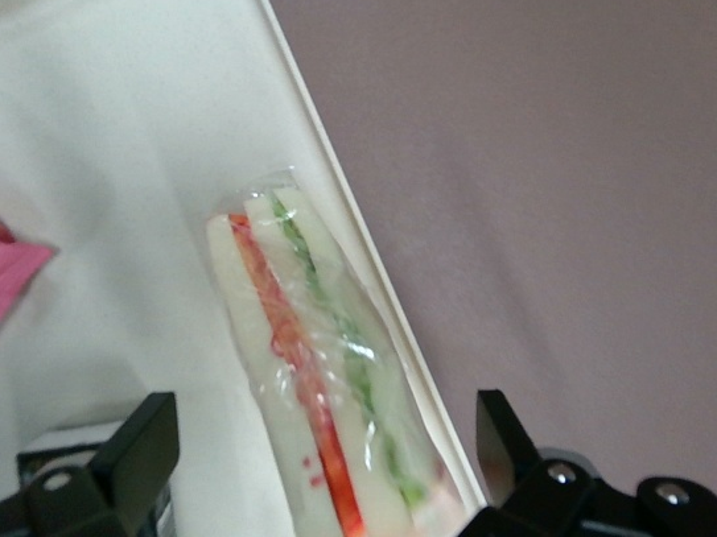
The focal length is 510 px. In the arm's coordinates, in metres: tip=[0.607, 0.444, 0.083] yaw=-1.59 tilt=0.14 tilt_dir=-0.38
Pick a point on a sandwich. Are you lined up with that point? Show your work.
Sandwich: at (307, 341)
Going straight down, the gripper lands at: (333, 368)
Error right in the image ≈ -0.009 m
Error up in the image ≈ 0.009 m
Image right, in the arm's axes = (cos(yaw), sin(yaw)) = (cos(-1.59), sin(-1.59)) = (-0.019, -1.000)
Image up, in the arm's axes = (-sin(yaw), cos(yaw)) = (1.000, -0.019)
Move = error right × image right + error up × image up = -0.009 × (-0.019, -1.000) + 0.009 × (1.000, -0.019) = (0.009, 0.009) m
Target = tip + move = (0.607, 0.444) + (0.009, 0.009) = (0.616, 0.453) m
Distance to move = √(0.009² + 0.009²) = 0.013 m
Lined up (within 0.02 m)? 0.013 < 0.02, so yes
